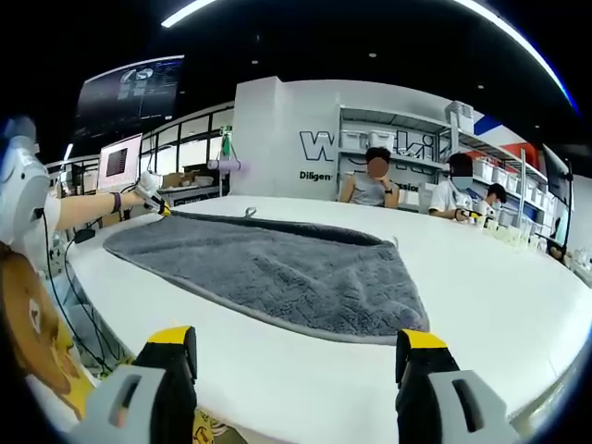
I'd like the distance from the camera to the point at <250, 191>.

roughly 3291 mm

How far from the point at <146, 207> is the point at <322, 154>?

roughly 3055 mm

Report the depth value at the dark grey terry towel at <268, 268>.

roughly 287 mm

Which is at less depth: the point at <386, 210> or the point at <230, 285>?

the point at <230, 285>

